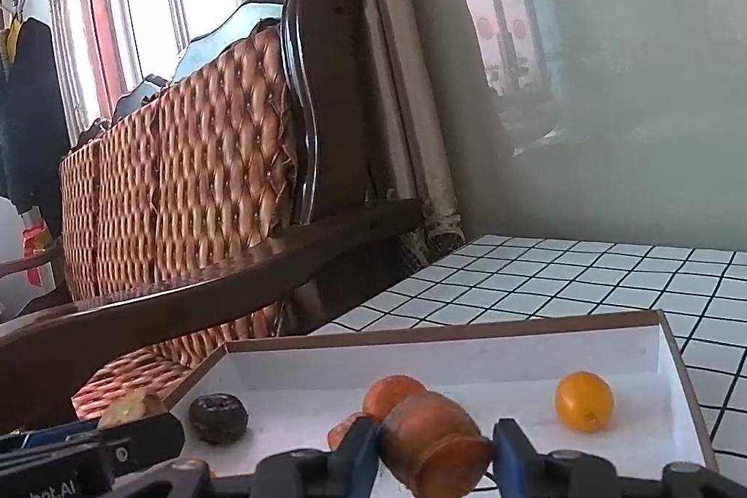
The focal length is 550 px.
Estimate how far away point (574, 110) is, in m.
0.602
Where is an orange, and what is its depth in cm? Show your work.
Position in the image: (585, 401)
Opposite edges: (555, 394), (613, 409)
Span in pixels = sqrt((613 - 555)^2 + (409 - 394)^2) = 60 px
Actual span ≈ 3.4 cm
Depth = focal length * actual span / span in pixels = 550 * 3.4 / 60 = 31.2 cm
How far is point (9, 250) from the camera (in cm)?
195.7
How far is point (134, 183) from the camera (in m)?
1.032
